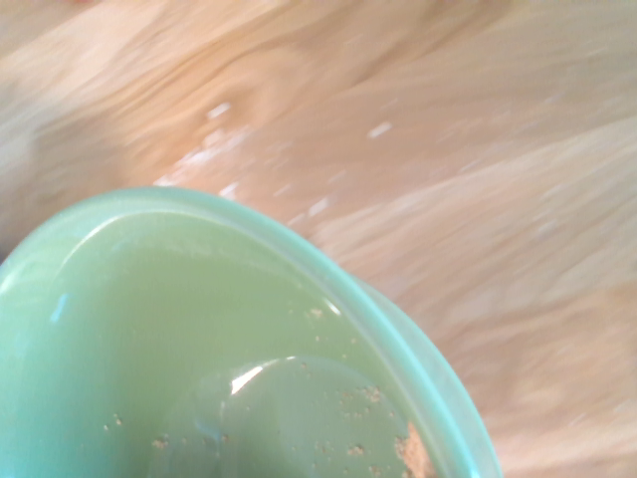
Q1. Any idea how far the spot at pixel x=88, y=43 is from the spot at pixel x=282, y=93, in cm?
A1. 12.1 centimeters.

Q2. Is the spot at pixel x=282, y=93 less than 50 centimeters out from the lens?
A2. Yes.

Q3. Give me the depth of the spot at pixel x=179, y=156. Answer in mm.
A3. 274 millimeters.

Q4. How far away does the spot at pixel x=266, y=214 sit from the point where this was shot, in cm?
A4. 25.0 centimeters.

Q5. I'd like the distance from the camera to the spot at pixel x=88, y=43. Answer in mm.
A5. 310 millimeters.

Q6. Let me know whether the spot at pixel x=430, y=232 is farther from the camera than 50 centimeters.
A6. No.

